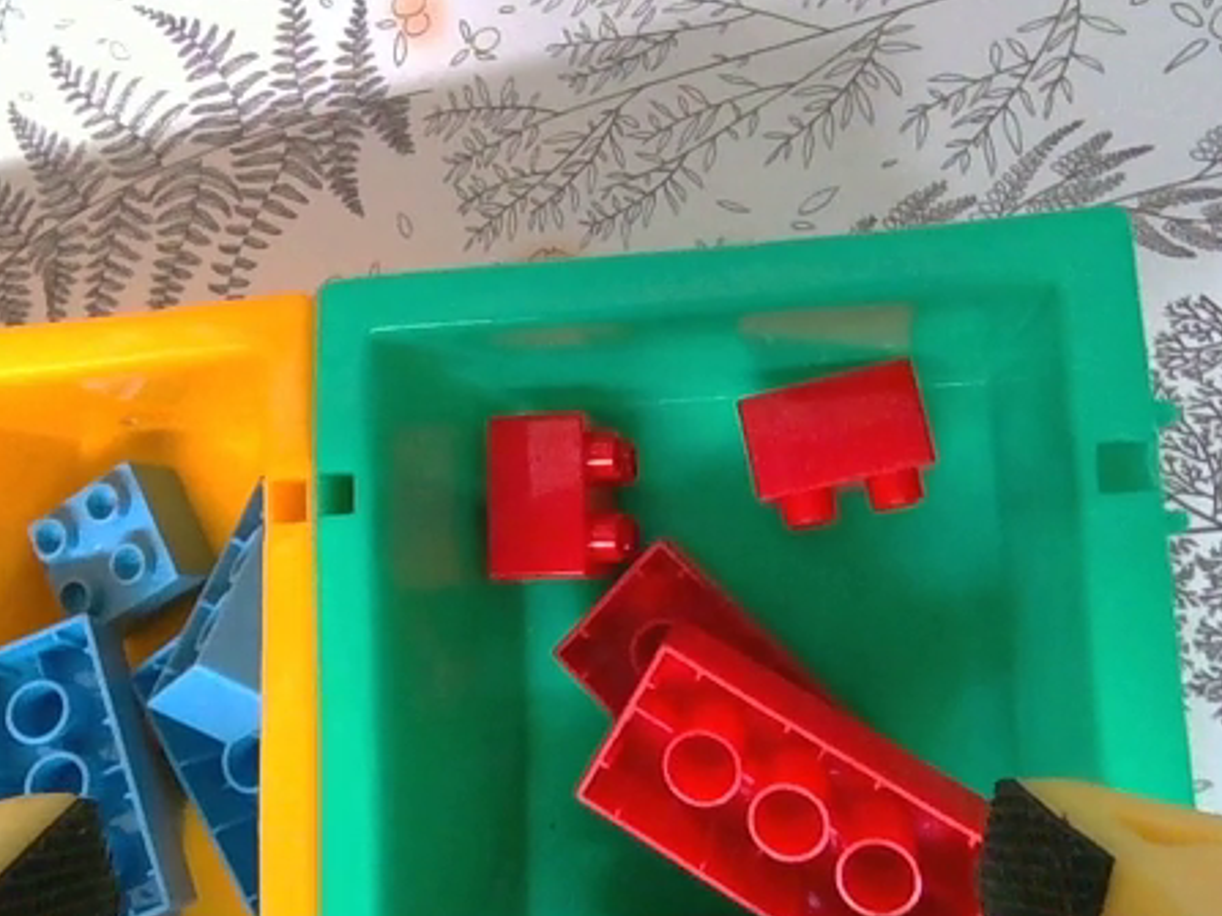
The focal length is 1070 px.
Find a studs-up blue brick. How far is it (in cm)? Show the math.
Position in the image: (121, 548)
Edge pixels: (49, 583), (190, 510)
Size in the image = √((190 − 49)² + (583 − 510)²) = 159 px
Real size ≈ 3.6 cm
Depth = focal length × real size / size in the image = 1070 × 3.6 / 159 = 24.2 cm
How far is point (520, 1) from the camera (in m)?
0.26
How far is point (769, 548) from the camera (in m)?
0.22
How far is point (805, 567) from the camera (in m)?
0.22
